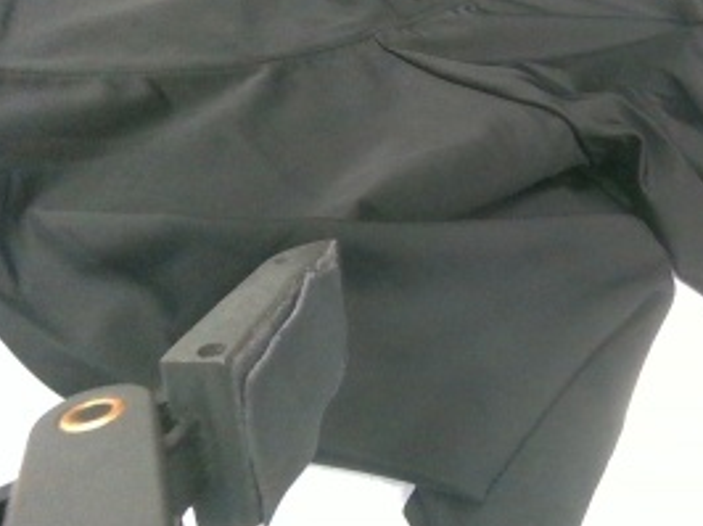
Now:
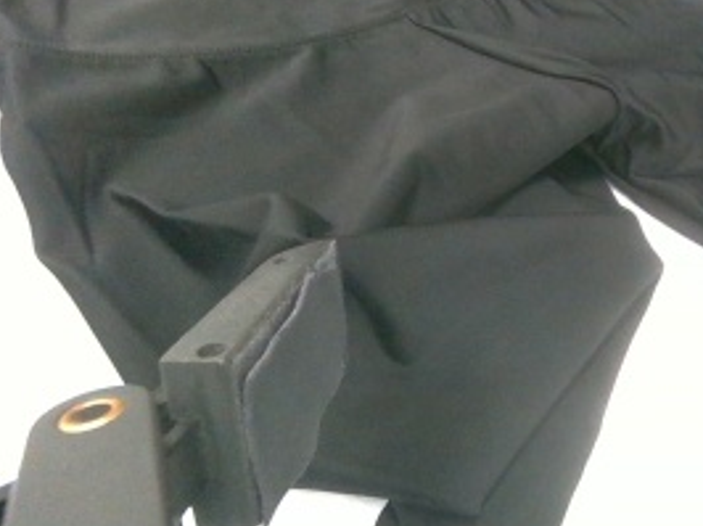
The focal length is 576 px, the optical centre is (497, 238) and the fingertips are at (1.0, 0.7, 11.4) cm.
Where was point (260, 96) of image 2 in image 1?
[209, 117]
